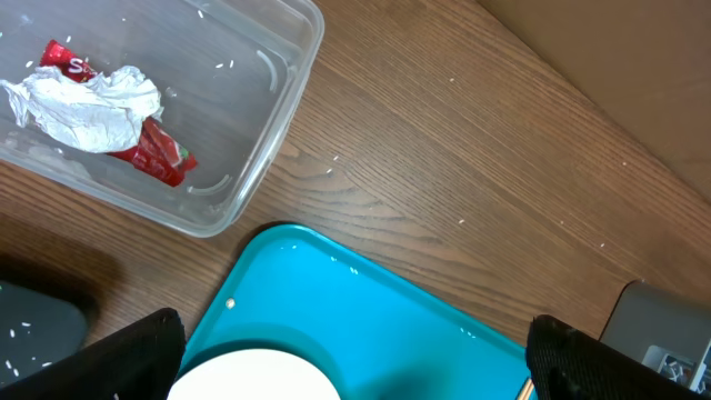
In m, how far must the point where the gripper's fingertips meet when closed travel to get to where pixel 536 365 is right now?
0.047

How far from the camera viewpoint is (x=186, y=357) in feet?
1.086

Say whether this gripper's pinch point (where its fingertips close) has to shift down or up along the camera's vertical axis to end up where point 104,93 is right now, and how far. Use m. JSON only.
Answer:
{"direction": "up", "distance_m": 0.114}

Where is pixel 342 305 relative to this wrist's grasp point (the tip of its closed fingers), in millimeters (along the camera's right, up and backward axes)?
(-14, -74, -280)

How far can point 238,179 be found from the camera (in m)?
0.342

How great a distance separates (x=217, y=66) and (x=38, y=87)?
13.3 centimetres

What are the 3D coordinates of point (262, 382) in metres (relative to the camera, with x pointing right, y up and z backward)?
(-0.091, -0.176, -0.347)

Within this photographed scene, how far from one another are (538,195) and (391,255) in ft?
0.664

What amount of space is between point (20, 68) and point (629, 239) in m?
0.690

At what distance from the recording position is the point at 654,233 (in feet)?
1.628

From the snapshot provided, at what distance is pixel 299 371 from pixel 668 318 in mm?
432

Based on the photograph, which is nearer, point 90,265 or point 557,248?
point 90,265

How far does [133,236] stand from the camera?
0.323 m

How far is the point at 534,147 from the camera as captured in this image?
436mm

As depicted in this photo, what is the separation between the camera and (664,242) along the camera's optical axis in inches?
19.76

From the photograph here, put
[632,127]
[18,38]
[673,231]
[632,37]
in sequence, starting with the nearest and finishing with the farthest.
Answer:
1. [18,38]
2. [632,37]
3. [632,127]
4. [673,231]

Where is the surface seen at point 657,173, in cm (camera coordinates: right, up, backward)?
(41.3, 3.8, -49.1)

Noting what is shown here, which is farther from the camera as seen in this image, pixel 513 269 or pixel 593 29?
pixel 513 269

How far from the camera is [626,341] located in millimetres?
448

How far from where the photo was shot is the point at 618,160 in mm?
472

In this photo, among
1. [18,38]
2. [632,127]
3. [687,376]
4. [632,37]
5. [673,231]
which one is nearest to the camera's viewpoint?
[18,38]

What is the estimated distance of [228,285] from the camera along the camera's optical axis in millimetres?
339

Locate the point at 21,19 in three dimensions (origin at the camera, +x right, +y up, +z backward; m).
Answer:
(-0.271, 0.147, -0.290)

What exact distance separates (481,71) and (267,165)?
264 mm

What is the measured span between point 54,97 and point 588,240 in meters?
0.570

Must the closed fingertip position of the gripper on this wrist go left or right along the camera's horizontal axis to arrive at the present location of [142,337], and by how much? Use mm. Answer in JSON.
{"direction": "left", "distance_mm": 46}

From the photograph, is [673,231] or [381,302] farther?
[673,231]
